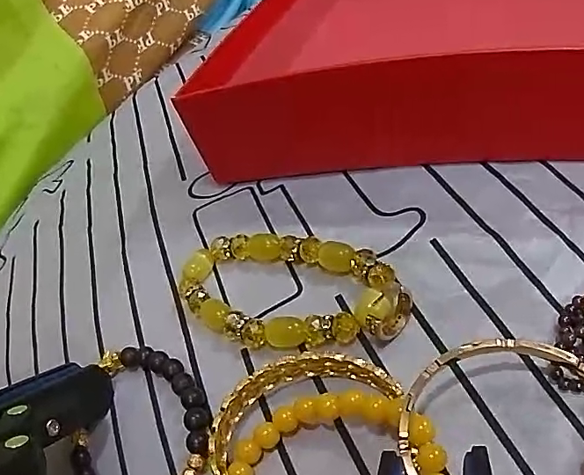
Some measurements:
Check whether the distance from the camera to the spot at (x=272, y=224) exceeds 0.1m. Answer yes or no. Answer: Yes.
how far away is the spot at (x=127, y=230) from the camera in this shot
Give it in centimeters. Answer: 25.8cm or so.
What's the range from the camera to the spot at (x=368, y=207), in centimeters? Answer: I'd say 20.7cm.
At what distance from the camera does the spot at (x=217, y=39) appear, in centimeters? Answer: Around 41.6cm.
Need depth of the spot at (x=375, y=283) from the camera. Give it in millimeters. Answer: Looks like 173mm.
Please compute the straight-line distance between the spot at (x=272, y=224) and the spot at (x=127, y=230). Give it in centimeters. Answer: Around 8.3cm.
